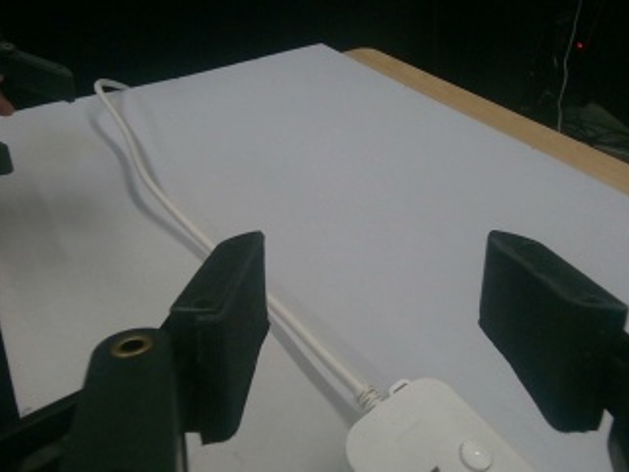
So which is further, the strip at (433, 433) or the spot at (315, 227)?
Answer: the spot at (315, 227)
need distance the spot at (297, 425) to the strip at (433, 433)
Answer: 7.5 cm
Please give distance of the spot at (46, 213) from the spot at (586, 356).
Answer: 40.7 cm
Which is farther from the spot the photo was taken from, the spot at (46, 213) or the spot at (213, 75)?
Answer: the spot at (213, 75)
